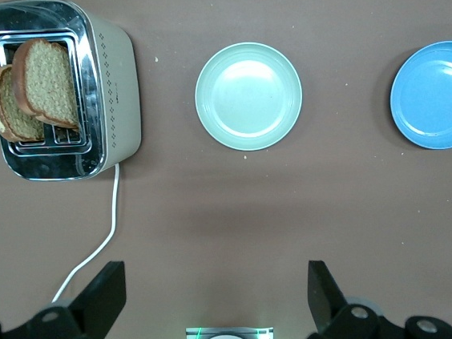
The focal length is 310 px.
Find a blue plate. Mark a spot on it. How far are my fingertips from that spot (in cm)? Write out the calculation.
Where the fingertips would meet: pixel (218, 267), depth ≈ 16.4 cm
Blue plate: pixel (441, 94), depth ≈ 58.3 cm
Forward = object depth - fingertip depth = 58.3 - 16.4 = 41.9 cm
Right of the fingertips ≈ 39.7 cm
Down from the fingertips ≈ -16.6 cm
Straight-line distance = sqrt(forward^2 + right^2 + down^2) = sqrt(41.9^2 + 39.7^2 + (-16.6)^2) = 60.1 cm
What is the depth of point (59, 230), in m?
0.655
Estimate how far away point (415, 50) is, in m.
0.576
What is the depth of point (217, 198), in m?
0.637
